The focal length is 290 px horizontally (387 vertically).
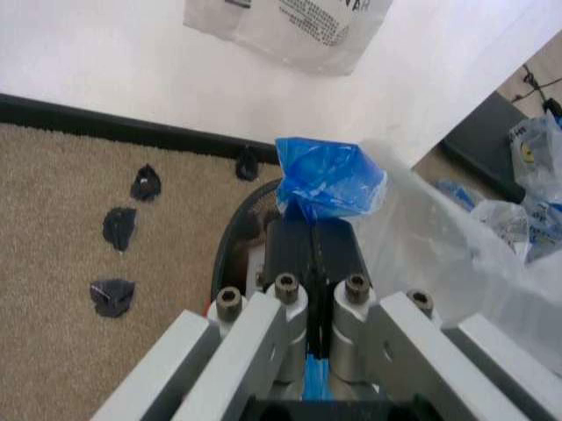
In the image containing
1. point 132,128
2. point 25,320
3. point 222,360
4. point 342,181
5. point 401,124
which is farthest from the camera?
point 401,124

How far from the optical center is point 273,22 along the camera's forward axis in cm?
41.4

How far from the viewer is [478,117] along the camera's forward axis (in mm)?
1072

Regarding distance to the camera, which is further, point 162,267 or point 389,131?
point 389,131

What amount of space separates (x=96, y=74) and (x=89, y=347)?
12.19 inches

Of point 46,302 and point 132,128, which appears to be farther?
point 132,128

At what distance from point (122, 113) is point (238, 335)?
521 mm

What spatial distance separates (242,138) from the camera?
0.595m

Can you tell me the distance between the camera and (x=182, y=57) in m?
0.436

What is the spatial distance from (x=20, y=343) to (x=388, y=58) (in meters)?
0.655

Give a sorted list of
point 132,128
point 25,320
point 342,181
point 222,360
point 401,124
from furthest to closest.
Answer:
1. point 401,124
2. point 132,128
3. point 25,320
4. point 342,181
5. point 222,360

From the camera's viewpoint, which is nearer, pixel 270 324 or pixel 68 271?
pixel 270 324

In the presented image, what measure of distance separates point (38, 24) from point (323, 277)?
1.539 feet

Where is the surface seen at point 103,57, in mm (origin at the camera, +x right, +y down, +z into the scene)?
(-258, -171, 416)

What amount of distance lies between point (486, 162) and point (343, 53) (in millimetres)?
804

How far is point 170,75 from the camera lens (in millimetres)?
458

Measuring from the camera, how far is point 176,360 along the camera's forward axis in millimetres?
68

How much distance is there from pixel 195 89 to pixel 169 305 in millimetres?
280

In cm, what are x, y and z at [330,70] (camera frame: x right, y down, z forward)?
(9.0, -18.5, 49.5)

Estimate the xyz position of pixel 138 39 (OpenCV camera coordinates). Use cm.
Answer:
(-20.1, -18.5, 40.5)

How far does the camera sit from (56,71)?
0.420 meters

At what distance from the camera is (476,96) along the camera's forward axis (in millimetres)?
628

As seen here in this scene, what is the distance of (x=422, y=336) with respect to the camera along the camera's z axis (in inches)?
2.71
